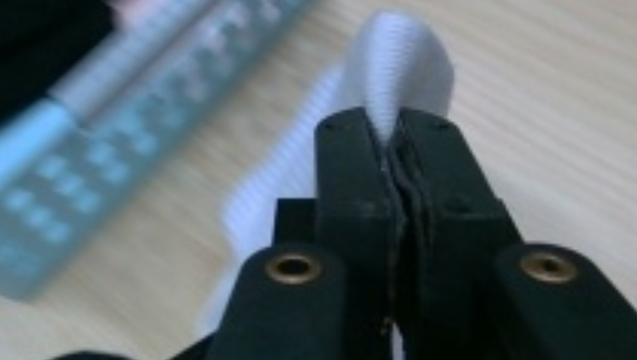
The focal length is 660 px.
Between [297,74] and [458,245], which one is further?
[297,74]

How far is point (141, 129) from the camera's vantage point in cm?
24.7

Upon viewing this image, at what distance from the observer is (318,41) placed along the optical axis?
0.296m

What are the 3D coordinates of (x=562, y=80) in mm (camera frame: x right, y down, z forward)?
(103, -42, 277)

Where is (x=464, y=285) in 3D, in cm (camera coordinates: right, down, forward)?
(1.7, 1.2, 7.9)

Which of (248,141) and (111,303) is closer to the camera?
(111,303)

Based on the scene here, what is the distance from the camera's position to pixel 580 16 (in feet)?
0.951

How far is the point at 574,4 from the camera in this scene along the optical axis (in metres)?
0.293

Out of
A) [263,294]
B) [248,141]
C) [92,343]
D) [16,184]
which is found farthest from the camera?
[248,141]

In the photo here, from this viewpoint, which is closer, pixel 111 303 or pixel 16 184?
pixel 16 184

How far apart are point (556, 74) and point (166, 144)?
0.166 meters

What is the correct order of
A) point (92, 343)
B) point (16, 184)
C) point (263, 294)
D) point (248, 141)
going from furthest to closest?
point (248, 141), point (92, 343), point (16, 184), point (263, 294)

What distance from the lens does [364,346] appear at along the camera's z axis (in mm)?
83

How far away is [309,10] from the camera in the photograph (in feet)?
0.994

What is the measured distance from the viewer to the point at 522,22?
0.291 m

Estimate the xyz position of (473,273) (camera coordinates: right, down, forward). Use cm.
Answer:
(1.8, 1.1, 7.9)

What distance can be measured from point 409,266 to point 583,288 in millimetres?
25

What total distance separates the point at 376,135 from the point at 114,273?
0.175m

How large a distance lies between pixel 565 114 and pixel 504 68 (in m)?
0.032

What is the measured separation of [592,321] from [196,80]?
0.706 ft

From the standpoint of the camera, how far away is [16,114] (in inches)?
11.15

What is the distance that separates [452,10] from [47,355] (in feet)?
0.718

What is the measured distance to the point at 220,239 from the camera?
0.262m
